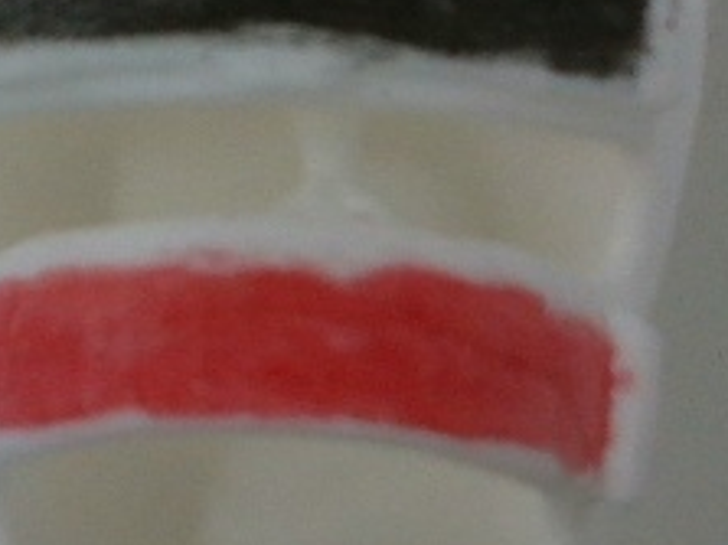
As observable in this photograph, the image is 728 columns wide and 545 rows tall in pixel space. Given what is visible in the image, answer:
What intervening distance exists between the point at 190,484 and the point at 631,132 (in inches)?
1.20

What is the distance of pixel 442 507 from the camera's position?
0.083 m

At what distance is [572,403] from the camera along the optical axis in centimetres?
8.3

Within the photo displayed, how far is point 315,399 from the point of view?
7.6cm

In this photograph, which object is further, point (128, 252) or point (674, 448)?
point (674, 448)

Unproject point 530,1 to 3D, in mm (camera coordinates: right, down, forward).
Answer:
(8, -14, 78)

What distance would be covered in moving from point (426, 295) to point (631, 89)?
16 mm

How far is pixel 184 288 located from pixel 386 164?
0.54 inches

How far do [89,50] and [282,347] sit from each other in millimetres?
19

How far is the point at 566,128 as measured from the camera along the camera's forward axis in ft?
0.266

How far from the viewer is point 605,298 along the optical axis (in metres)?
0.087

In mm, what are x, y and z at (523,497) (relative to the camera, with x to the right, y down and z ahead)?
(9, 13, 85)

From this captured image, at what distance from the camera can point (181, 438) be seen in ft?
0.251

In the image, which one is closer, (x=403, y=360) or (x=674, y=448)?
(x=403, y=360)

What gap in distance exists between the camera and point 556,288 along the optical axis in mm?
82

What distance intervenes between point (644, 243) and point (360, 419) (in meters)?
0.066

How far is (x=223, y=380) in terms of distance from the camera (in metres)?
0.075

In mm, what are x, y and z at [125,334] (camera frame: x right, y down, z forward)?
(-12, 3, 76)

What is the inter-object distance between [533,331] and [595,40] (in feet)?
0.051

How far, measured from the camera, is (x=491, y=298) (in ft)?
0.259

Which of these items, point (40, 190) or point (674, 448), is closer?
point (40, 190)
